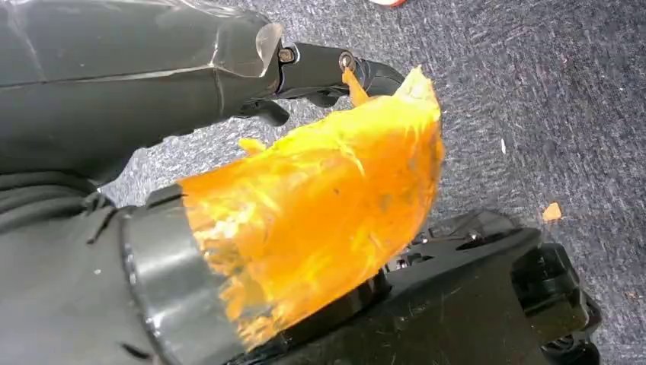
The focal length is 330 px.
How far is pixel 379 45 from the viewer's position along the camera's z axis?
0.656 meters

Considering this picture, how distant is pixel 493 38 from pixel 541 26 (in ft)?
0.226

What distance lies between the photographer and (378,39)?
65.7 centimetres

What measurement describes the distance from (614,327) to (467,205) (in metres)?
0.264

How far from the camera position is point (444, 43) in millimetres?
596

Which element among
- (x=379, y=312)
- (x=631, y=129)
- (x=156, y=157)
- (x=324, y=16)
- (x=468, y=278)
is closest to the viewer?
(x=379, y=312)

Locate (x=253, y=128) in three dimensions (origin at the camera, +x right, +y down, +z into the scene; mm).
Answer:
(-170, -137, 818)

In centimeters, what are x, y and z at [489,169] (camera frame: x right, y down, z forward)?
(28.3, -2.4, 55.8)

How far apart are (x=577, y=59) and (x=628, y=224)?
25.5 cm

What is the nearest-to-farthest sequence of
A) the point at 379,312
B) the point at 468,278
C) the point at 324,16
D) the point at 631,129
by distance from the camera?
the point at 379,312
the point at 468,278
the point at 631,129
the point at 324,16

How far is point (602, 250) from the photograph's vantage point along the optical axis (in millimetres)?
485

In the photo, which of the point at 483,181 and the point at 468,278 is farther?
the point at 483,181

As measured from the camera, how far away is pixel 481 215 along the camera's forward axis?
22.16 inches

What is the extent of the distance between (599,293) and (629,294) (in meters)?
0.034

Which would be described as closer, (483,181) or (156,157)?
(483,181)

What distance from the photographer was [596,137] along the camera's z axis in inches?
19.16

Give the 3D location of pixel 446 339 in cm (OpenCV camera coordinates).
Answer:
(4.6, 5.7, 12.1)

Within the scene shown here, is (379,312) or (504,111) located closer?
(379,312)

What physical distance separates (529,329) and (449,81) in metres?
0.524

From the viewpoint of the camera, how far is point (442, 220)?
59.4 cm

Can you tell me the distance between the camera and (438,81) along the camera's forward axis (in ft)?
1.970

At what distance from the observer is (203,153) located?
912 millimetres

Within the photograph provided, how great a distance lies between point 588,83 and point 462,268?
0.521 metres
